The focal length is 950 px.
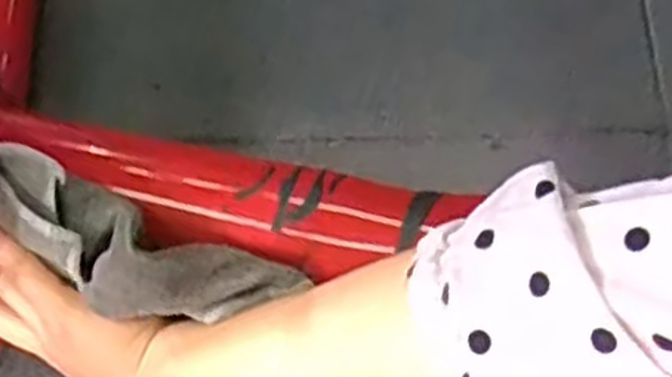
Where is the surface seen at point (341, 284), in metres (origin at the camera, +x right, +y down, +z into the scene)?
(0.002, 0.037, 0.366)

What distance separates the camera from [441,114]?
2.264 ft

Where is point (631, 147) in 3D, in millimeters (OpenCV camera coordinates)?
(205, -29, 674)

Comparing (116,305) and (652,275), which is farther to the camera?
(116,305)

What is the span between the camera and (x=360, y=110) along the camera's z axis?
2.286 ft

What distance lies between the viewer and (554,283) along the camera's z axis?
0.955 feet

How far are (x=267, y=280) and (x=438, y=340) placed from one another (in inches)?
4.54

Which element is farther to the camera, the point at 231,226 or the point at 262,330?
the point at 231,226

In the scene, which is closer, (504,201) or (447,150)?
(504,201)

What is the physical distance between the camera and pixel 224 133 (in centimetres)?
70.4

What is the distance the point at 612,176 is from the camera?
2.193 ft

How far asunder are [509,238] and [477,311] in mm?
25

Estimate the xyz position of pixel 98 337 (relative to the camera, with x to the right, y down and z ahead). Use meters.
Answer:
(-0.107, 0.067, 0.423)

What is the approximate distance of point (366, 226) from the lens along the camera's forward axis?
1.419 ft

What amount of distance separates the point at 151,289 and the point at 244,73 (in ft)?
1.12

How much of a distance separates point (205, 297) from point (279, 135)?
0.30 metres

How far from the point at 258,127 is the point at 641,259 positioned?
1.475 feet

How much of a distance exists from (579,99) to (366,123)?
0.506 feet

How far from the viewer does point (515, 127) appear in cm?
68.3

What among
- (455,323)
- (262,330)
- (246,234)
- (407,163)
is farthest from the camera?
(407,163)

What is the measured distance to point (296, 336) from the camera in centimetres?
37.2

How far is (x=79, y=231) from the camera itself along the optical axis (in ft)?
1.36

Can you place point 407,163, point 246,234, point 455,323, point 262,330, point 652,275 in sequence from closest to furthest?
point 652,275, point 455,323, point 262,330, point 246,234, point 407,163
